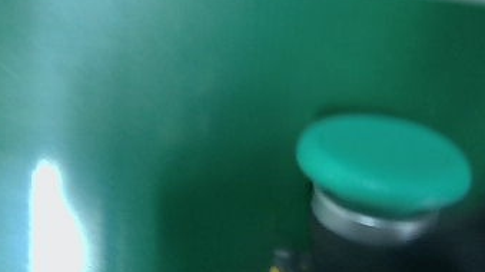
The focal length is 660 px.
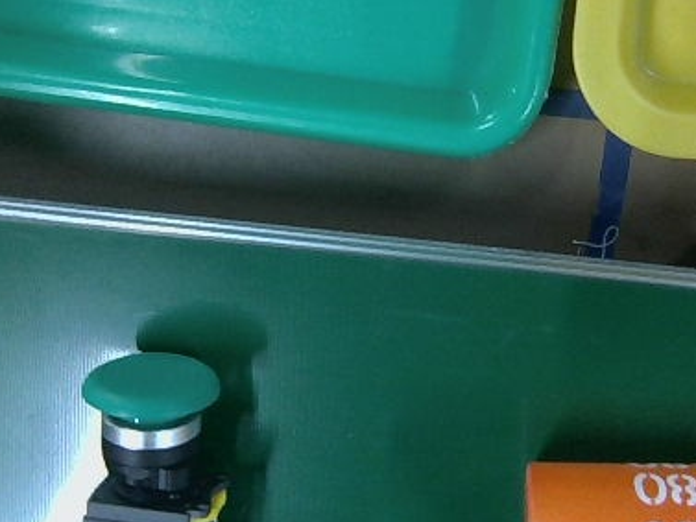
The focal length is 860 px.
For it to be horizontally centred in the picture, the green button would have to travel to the right.
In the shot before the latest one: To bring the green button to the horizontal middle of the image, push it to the left.
